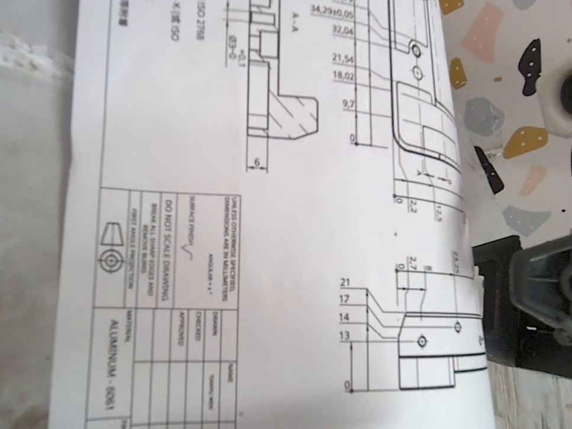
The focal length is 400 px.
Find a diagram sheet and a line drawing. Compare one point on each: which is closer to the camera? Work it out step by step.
Diagram sheet: pixel (274, 413), depth ≈ 12.0 cm
Line drawing: pixel (420, 341), depth ≈ 14.0 cm
Comparison: 12.0 < 14.0
Closer: diagram sheet
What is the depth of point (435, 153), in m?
0.153
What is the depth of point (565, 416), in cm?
36.9
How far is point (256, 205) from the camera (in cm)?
12.7
